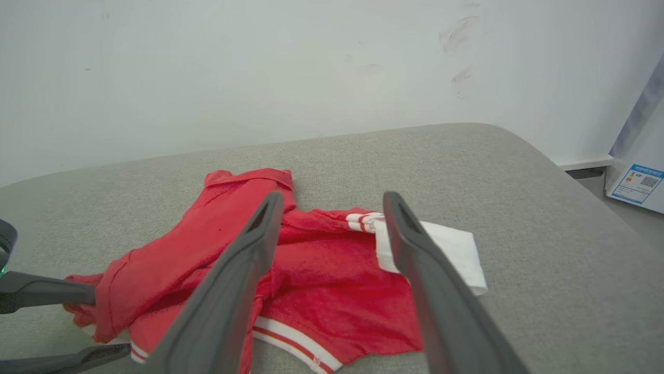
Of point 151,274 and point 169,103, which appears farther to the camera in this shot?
point 169,103

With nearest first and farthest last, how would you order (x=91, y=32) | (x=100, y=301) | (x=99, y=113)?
(x=100, y=301)
(x=91, y=32)
(x=99, y=113)

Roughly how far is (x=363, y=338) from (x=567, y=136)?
845 millimetres

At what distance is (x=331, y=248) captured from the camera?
216mm

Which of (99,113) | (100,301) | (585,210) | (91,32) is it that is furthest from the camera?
(99,113)

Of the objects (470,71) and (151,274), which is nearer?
(151,274)

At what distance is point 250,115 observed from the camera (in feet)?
2.077

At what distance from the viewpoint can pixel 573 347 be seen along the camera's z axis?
6.65 inches

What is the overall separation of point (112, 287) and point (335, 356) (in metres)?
0.173

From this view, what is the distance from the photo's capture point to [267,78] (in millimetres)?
583

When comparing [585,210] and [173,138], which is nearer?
[585,210]

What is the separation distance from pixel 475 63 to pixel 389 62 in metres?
0.198

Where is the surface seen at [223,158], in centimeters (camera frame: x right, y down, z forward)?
(-18.6, -4.3, 44.0)

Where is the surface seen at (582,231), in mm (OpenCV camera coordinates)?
(255, 49, 244)

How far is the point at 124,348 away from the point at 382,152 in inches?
14.03

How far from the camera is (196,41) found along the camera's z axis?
1.754 feet

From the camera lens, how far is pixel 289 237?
23.7cm

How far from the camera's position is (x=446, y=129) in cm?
44.5

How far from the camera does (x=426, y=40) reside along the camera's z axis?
1.776ft

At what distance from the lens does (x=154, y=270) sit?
191 millimetres

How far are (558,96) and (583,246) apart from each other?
0.580m

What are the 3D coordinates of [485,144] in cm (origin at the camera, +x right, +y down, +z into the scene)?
(24.0, -6.1, 38.7)

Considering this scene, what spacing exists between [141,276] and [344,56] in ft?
1.772
